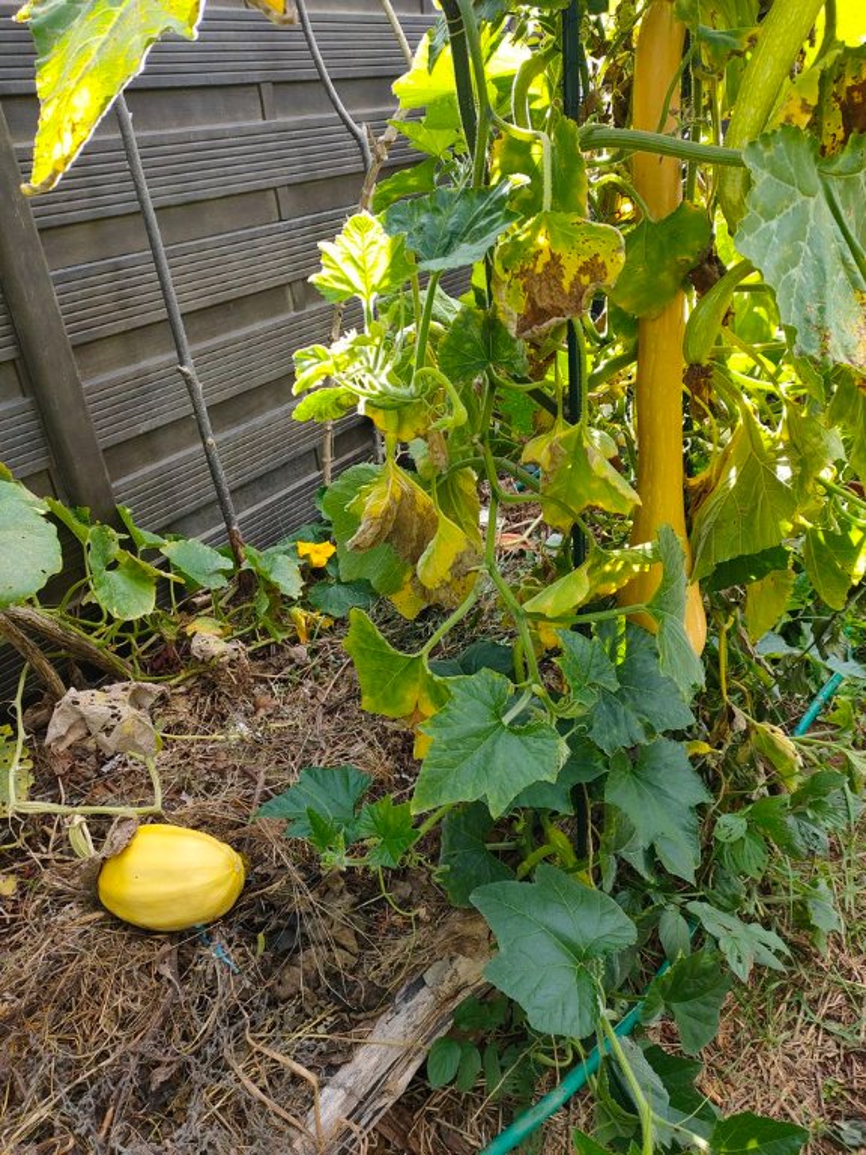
What's the depth to the weathered wooden stick at (400, 1038) (m)?
1.59 m
What depth does the camera see the curved yellow gourd at (170, 879) at (m)?
1.68 m
Which is the closer of the two, the large green leaf at (554, 946) or the leaf stem at (657, 145)?
The leaf stem
